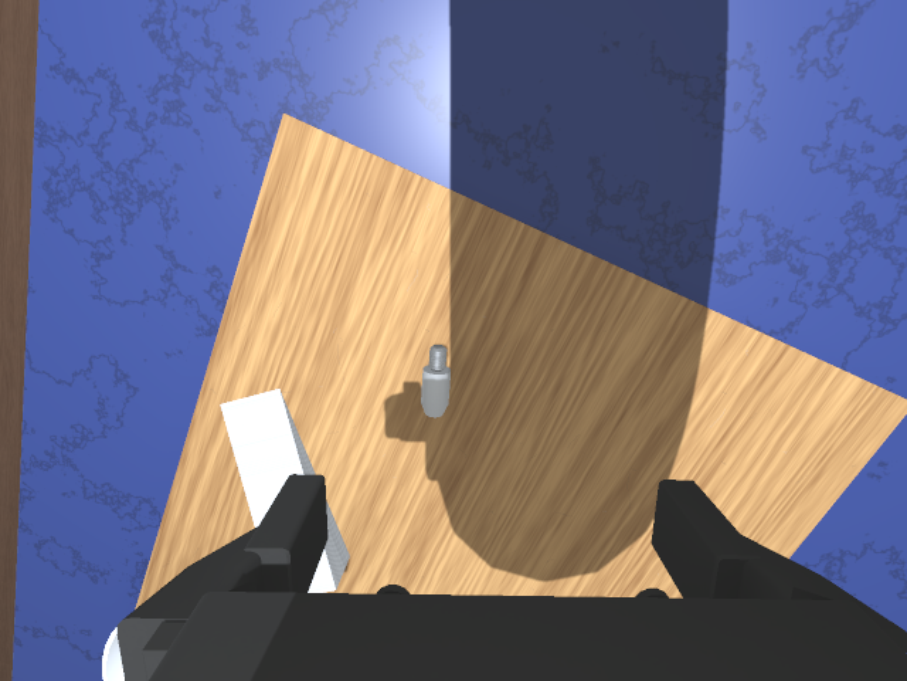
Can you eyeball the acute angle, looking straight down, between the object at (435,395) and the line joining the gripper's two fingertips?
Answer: 87 degrees
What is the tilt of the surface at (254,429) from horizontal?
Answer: 14 degrees
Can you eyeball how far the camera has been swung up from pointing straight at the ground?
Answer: 18 degrees
